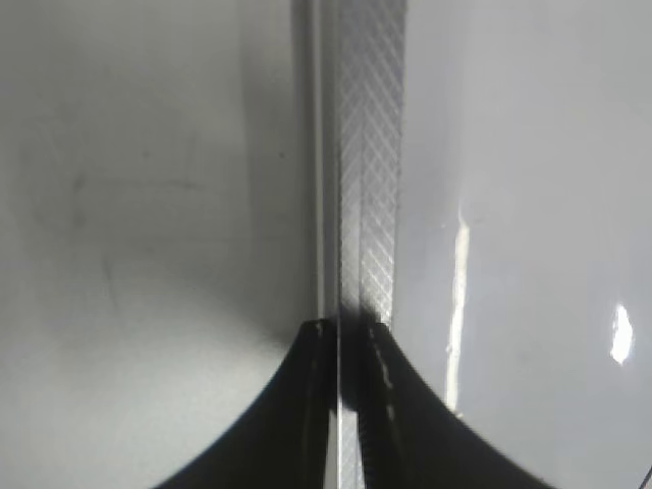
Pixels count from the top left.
From the look of it, pixel (269, 41) is 4.1in from the camera.
Between pixel (173, 384) and pixel (630, 176), the lens is nearest to pixel (173, 384).
The distance between the lens and pixel (416, 131) is 4.7in.
Measured from the camera, pixel (504, 273) sits behind pixel (302, 362) by 1.8in.
From where the picture was taken, pixel (523, 208) is about 5.4in away.
